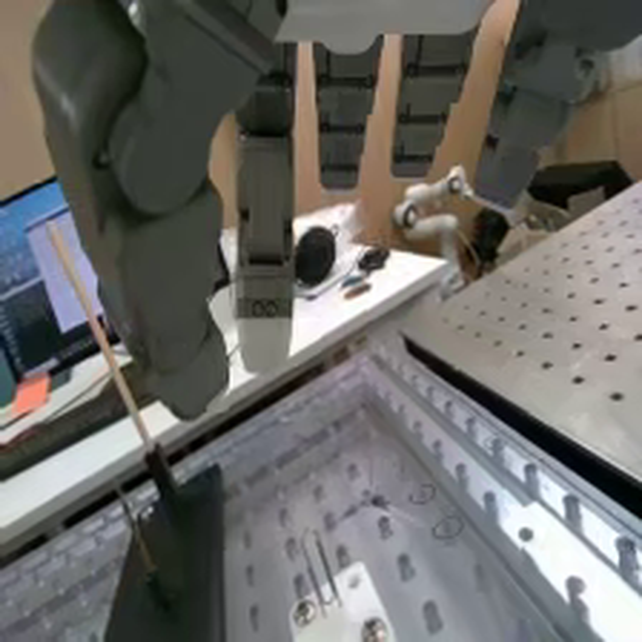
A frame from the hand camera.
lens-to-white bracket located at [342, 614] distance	17.2 cm.
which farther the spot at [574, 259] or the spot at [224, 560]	The spot at [574, 259].
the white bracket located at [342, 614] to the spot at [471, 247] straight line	304.1 cm.
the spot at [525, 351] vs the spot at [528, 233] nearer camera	The spot at [525, 351].
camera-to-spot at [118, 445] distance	66.5 cm.
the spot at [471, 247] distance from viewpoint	296.3 cm.
